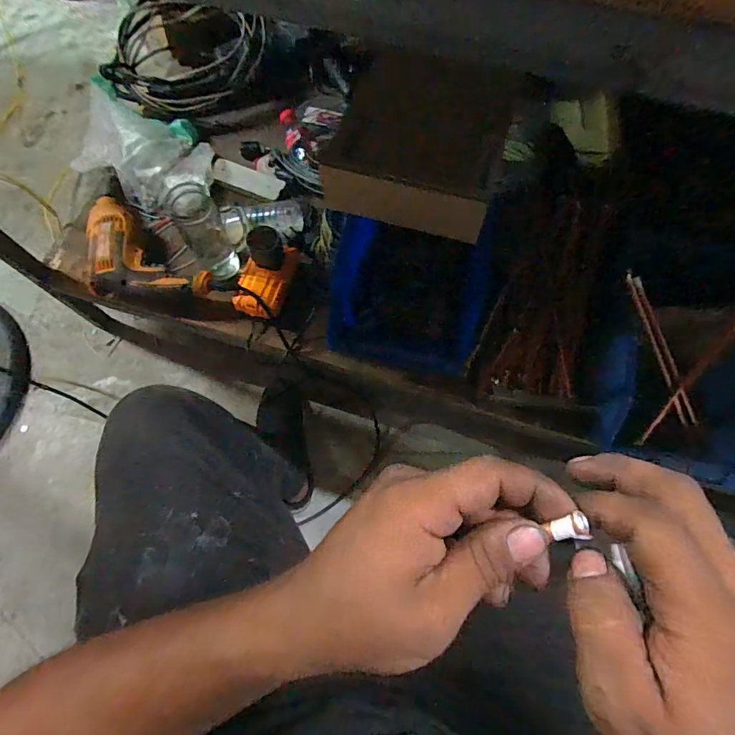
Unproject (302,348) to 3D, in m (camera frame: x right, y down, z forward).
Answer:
(-0.109, -0.031, 0.743)

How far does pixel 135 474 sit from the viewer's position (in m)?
0.40

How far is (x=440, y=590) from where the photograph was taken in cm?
18.0

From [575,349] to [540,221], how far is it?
0.20 meters

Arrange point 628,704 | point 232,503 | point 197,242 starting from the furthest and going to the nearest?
point 197,242 → point 232,503 → point 628,704

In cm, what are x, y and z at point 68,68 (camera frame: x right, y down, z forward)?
(-83.5, -83.5, 125.3)

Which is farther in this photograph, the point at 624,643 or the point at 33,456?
the point at 33,456

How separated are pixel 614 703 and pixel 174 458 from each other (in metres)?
0.37

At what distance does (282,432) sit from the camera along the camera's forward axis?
91.9cm

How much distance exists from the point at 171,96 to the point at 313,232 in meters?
0.40

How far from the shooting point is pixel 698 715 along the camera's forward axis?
0.15 metres

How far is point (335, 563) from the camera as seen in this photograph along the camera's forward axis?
19.4 cm

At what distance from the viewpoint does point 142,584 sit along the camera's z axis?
37.4cm

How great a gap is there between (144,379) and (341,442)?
429 millimetres

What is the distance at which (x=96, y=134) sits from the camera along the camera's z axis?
0.87m

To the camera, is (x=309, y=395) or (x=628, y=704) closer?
(x=628, y=704)

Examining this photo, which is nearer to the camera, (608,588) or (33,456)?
(608,588)

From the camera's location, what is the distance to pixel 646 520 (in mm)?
175

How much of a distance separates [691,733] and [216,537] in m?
0.35

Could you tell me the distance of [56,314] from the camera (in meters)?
1.02

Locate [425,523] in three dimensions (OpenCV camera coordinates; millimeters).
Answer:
(23, 63, 180)

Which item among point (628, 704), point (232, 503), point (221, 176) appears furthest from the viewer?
point (221, 176)

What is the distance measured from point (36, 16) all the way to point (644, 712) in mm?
1855
